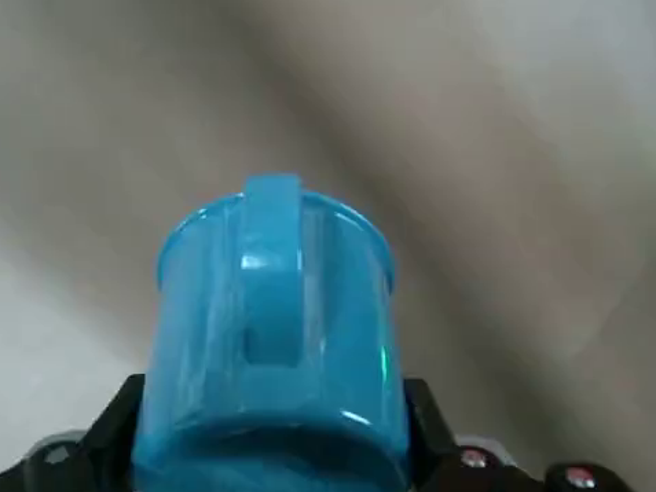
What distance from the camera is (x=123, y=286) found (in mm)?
434

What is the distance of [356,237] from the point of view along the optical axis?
0.15 metres

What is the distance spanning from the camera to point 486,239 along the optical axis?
0.59 m

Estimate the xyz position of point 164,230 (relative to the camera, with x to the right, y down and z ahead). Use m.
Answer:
(-0.138, -0.013, 0.444)

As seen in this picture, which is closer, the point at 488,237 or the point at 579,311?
the point at 488,237

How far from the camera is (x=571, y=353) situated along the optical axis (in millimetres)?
663

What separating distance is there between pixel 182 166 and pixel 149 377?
34.3 cm

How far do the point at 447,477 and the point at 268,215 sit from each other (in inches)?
2.51

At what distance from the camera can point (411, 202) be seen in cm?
54.3

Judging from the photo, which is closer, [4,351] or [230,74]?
[4,351]

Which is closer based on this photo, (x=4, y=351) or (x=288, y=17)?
(x=4, y=351)

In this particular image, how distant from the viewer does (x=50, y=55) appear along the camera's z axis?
1.293ft

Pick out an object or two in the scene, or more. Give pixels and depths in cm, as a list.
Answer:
- blue cup (272,326): 11.0 cm

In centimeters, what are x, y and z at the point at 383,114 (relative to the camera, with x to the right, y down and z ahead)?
(5.4, -12.9, 52.0)

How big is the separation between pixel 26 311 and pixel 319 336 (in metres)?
0.37

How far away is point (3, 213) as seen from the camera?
1.286 feet

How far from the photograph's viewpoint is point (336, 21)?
490 mm

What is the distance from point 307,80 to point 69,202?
0.23 metres
